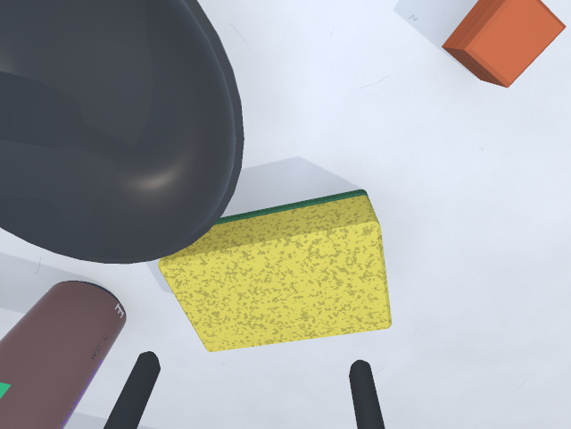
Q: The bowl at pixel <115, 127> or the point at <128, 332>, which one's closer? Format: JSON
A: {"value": "bowl at pixel <115, 127>"}
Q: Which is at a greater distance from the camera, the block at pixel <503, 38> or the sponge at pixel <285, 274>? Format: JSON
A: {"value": "sponge"}
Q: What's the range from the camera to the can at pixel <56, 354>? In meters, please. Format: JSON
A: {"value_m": 0.164}
